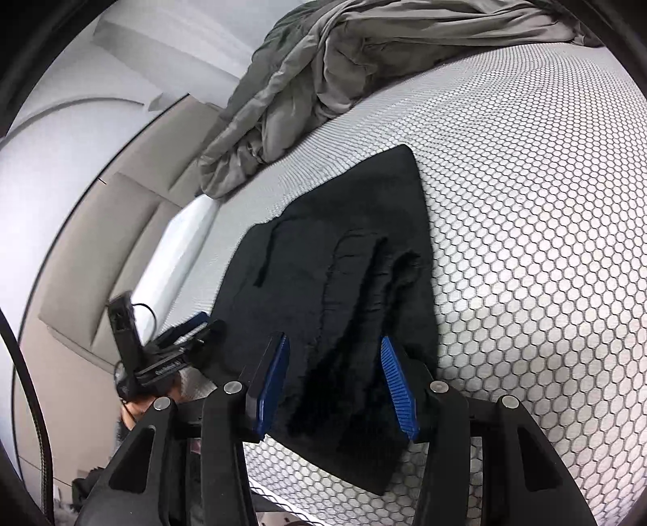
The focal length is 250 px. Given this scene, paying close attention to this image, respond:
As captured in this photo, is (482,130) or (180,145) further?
(180,145)

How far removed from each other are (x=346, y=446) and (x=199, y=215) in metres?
0.886

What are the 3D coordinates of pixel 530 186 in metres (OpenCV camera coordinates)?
(0.157, -0.069, 0.138)

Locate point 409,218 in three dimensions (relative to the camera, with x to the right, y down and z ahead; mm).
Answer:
(66, -48, 200)

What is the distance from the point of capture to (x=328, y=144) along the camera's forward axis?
1.509 feet

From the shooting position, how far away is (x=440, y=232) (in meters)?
0.185

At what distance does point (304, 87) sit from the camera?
0.459 m

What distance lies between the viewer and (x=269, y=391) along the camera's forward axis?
7.6 cm

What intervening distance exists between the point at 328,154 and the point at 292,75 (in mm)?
231

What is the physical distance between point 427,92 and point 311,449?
0.500 m

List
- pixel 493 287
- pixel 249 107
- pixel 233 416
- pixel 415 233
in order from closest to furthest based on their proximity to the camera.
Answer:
pixel 233 416 → pixel 493 287 → pixel 415 233 → pixel 249 107

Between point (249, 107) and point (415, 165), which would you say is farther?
point (249, 107)

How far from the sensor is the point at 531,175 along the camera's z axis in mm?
140

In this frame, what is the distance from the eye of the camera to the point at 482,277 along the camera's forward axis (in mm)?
143

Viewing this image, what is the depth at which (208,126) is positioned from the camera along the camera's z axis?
4.463 feet

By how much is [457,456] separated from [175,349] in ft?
0.913

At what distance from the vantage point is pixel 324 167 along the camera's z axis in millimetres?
411

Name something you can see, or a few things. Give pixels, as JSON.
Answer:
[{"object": "pants", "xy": [347, 283]}, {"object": "beige padded headboard", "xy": [101, 251]}]
